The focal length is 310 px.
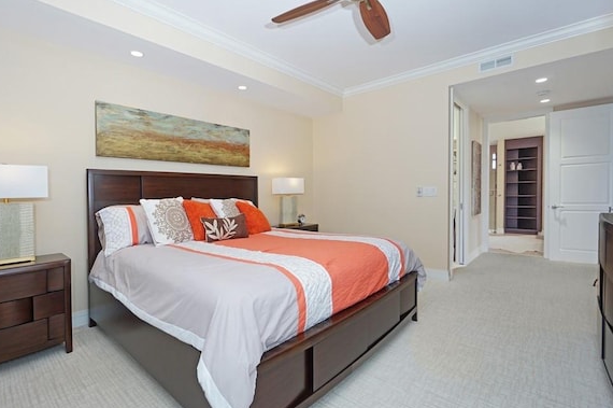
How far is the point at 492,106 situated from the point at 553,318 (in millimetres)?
3509

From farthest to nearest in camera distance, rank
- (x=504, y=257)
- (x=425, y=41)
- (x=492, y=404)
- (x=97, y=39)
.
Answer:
(x=504, y=257) → (x=425, y=41) → (x=97, y=39) → (x=492, y=404)

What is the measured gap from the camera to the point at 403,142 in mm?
4387

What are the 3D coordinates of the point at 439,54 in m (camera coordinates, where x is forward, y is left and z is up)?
(3.72, -1.54, 1.74)

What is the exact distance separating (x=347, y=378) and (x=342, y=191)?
11.0 ft

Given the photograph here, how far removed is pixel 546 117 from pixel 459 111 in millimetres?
1675

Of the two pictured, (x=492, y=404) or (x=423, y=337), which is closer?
(x=492, y=404)

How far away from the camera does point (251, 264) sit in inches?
69.6

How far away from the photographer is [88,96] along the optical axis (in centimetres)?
279

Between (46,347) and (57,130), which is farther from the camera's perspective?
(57,130)

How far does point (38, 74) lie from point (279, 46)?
7.28 ft

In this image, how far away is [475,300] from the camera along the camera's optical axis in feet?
10.9

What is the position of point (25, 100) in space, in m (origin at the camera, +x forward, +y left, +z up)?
(2.44, 2.28, 0.83)

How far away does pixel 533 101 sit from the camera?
4.86 metres

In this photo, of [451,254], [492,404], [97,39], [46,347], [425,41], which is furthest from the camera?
[451,254]

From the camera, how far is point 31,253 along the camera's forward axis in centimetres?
217

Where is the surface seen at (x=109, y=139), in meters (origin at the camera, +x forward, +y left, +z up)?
(2.90, 1.88, 0.61)

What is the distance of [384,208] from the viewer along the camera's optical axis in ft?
15.1

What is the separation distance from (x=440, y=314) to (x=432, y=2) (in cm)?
277

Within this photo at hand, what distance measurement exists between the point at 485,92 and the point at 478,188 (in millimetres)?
2068

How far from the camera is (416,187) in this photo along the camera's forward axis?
4.30 m

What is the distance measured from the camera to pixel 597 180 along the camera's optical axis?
484cm

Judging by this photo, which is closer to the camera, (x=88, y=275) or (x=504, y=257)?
(x=88, y=275)
